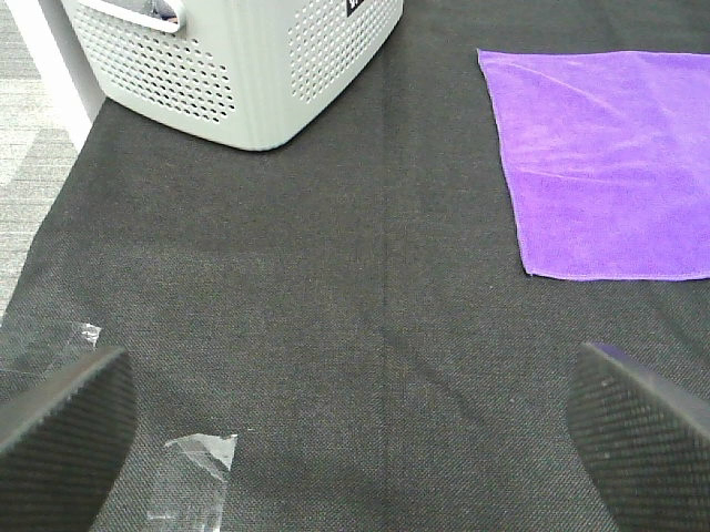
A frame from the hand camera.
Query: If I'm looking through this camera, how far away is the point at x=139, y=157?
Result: 533 millimetres
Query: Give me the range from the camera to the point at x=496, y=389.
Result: 384 millimetres
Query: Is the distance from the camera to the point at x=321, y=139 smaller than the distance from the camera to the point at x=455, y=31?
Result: yes
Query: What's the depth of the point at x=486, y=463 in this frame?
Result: 351 millimetres
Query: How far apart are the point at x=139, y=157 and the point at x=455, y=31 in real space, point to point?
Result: 411 millimetres
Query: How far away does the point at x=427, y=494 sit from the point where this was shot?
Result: 339 millimetres
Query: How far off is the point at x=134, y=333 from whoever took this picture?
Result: 409 millimetres
